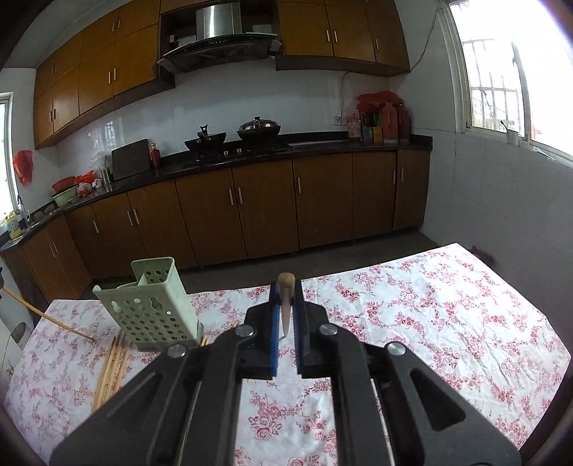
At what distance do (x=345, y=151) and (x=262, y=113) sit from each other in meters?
0.838

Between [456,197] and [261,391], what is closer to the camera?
[261,391]

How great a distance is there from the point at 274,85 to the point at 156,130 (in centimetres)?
112.4

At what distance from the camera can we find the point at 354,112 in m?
1.788

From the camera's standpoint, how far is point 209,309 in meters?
0.386

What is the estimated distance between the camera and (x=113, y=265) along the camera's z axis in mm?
1415

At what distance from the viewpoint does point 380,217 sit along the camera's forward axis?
1.643 meters

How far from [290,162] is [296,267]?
0.721 meters

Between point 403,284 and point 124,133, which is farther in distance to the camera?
point 124,133

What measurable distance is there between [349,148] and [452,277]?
1212 mm

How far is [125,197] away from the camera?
122.2 cm

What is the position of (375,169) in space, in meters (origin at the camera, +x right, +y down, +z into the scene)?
(0.649, -0.465, 1.459)

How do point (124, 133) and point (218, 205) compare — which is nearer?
point (218, 205)

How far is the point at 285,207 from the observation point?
1479 millimetres

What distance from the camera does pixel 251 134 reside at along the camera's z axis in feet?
4.689

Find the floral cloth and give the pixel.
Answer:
[430,323]

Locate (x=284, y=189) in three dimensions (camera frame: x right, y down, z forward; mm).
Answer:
(-5, -291, 1425)

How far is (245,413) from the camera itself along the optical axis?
0.678ft
